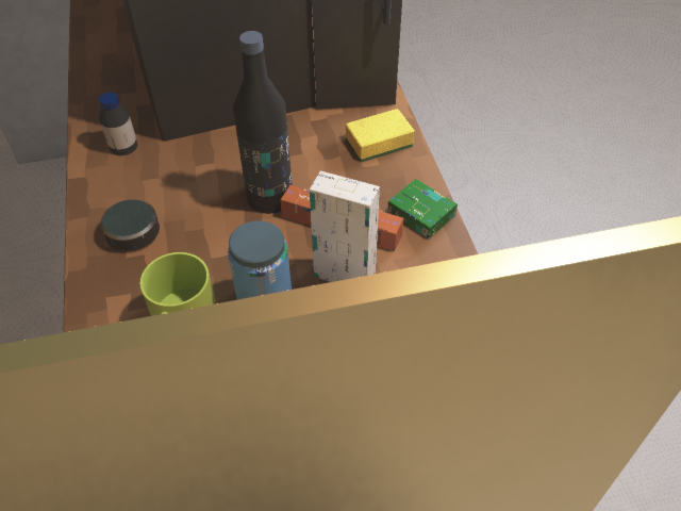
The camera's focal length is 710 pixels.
<question>how far apart the mug at pixel <177, 283> and the bottle at pixel <261, 131></question>
<answer>Straight line: 25.1 cm.</answer>
<question>how far apart the spot at <258, 166> and the jar at pixel <259, 260></question>
<answer>Straight line: 20.7 cm.</answer>
<question>how far apart the spot at <493, 61> and the spot at <645, 226></question>
<answer>Straight line: 231.8 cm.</answer>
<question>how far apart the spot at <404, 130> and the spot at <326, 232></question>
<answer>Straight line: 33.1 cm.</answer>
